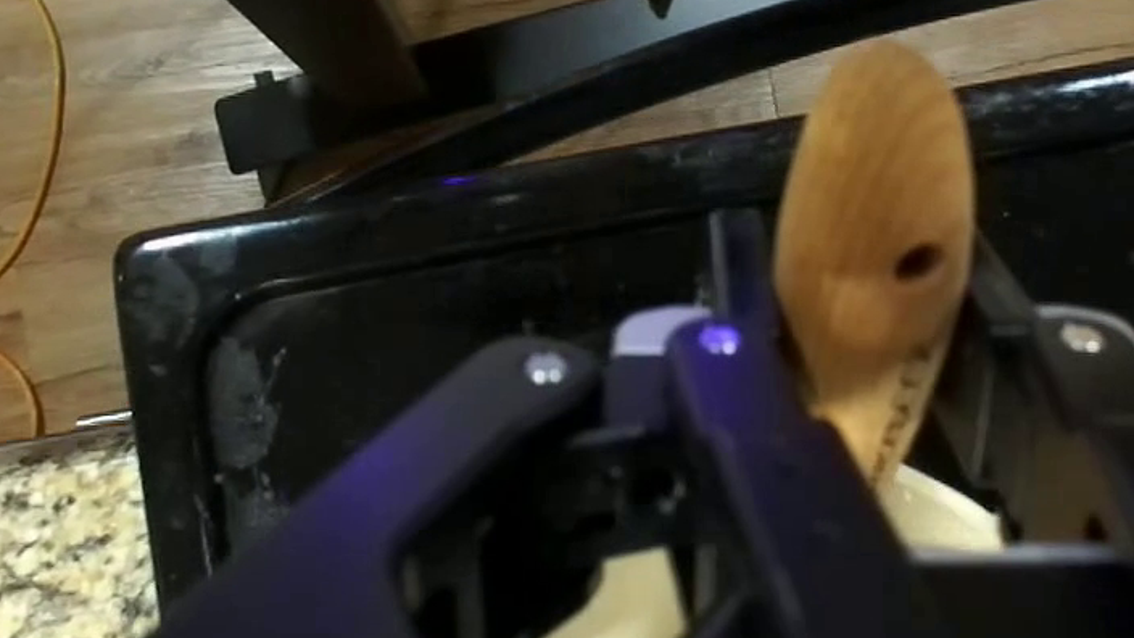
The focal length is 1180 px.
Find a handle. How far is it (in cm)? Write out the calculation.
Position in the image: (878, 195)
Opposite edges: (777, 237), (967, 281)
Apparent span = √((967 − 777)² + (281 − 237)²) = 195 px
True span ≈ 2.4 cm
Depth = focal length × true span / apparent span = 1180 × 2.4 / 195 = 14.5 cm
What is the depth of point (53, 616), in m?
0.396
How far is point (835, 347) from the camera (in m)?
0.149
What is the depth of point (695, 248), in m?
0.372
